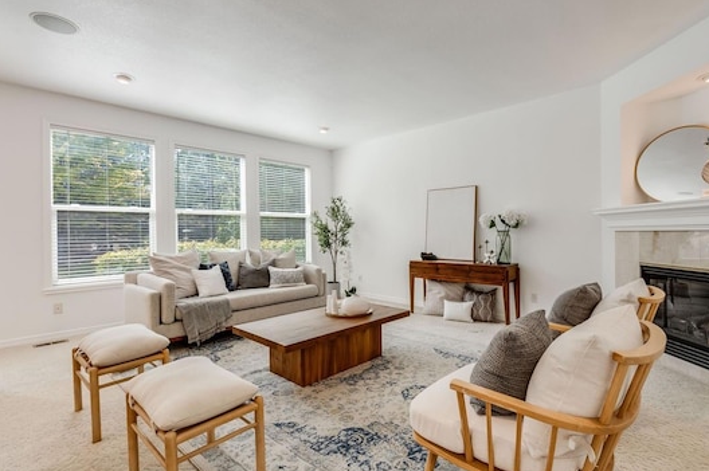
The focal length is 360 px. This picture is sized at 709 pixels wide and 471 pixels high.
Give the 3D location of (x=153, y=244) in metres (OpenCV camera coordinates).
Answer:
(-2.52, 0.12, 4.58)

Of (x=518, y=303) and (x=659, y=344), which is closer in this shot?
(x=659, y=344)

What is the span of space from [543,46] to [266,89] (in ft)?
8.48

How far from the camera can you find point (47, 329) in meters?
3.84

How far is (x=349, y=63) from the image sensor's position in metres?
3.22

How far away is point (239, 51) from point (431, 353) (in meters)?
3.07

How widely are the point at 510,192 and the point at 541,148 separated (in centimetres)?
60

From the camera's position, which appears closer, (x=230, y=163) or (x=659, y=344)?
(x=659, y=344)

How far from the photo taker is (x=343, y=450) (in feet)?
6.19

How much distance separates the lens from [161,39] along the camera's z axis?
9.19 ft

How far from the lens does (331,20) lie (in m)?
2.56

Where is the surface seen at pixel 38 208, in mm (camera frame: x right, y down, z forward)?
(-3299, -279, 3824)

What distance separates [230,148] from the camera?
5.27 m

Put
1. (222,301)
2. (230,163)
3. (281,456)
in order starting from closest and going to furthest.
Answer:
(281,456) → (222,301) → (230,163)

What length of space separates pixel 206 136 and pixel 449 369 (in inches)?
169

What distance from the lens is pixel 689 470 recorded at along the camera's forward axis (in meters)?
1.70

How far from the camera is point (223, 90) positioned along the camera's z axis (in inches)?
149

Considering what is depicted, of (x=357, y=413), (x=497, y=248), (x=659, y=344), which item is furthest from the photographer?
(x=497, y=248)

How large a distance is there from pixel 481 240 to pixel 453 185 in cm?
86

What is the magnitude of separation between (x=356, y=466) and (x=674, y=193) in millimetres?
3586

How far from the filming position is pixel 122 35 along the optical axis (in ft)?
9.01

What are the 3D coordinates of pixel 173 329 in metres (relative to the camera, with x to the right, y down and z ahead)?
(-1.72, 0.90, 3.48)

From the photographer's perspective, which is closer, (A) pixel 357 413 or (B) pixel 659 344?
(B) pixel 659 344
